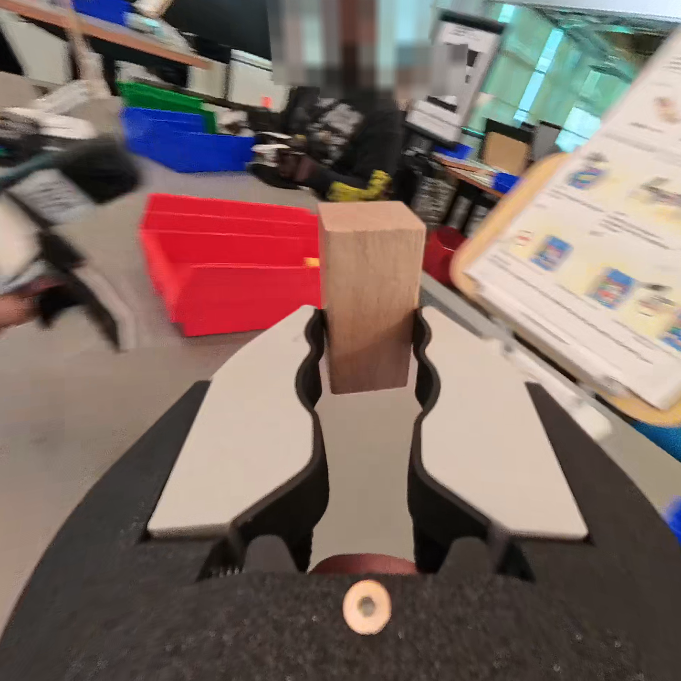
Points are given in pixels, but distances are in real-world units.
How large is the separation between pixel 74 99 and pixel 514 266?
1220mm

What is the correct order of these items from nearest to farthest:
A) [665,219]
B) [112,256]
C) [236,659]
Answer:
[236,659]
[665,219]
[112,256]

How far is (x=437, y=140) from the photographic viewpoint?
1.145m

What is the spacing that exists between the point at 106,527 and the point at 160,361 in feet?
1.337

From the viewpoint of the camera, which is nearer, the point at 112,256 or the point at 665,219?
the point at 665,219

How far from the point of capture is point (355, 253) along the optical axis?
0.112 metres

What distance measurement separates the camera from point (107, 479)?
2.87 inches

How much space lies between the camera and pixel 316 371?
102 millimetres

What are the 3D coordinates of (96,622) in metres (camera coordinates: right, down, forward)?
(-0.032, 0.037, 0.054)

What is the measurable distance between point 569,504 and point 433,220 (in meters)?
4.210

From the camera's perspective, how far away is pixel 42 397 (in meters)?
0.370

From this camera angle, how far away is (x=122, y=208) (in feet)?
2.400

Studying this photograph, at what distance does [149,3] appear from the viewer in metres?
1.866

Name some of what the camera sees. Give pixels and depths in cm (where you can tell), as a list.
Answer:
- red bin [231,265]
- plain wooden block [369,294]: 11.9 cm
- grey table [37,403]: 36.3 cm

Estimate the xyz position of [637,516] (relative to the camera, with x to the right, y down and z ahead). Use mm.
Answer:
(50, 29, 60)

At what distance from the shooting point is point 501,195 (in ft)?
7.824

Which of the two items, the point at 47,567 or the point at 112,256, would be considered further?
the point at 112,256

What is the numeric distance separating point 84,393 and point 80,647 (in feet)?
1.279
